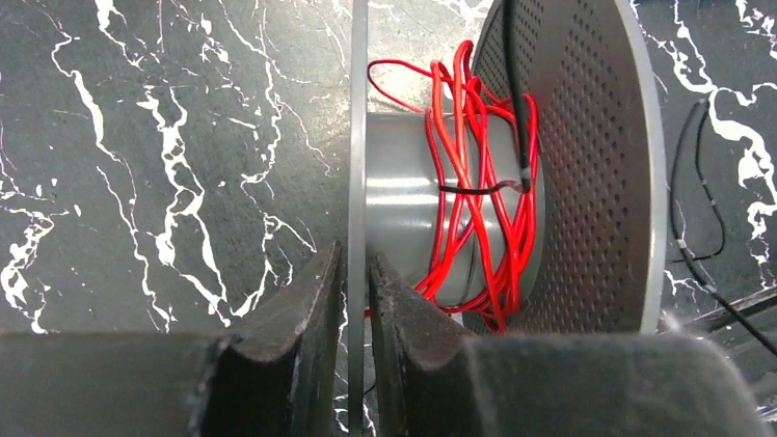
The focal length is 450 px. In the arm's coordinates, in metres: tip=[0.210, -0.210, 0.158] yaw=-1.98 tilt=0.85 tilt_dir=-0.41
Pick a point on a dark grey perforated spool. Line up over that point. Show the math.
Dark grey perforated spool: pixel (583, 57)
Where the gripper would land: (352, 255)
Gap right in the image: about 0.062 m
Gap up in the image: about 0.058 m
Image right, in the arm's axes = (cos(yaw), sin(yaw)) = (cos(-1.98), sin(-1.98)) = (-0.398, -0.917)
Image up, in the arm's axes = (-sin(yaw), cos(yaw)) = (0.917, -0.398)
Move = gap right * image right + gap up * image up = 0.062 * (-0.398, -0.917) + 0.058 * (0.917, -0.398) = (0.029, -0.080) m
Goal = tip + move = (0.210, -0.210) + (0.029, -0.080) = (0.239, -0.290) m
Distance to move = sqrt(0.029^2 + (-0.080)^2) = 0.085 m
Lined up already (within 0.02 m)? 0.085 >= 0.02, so no
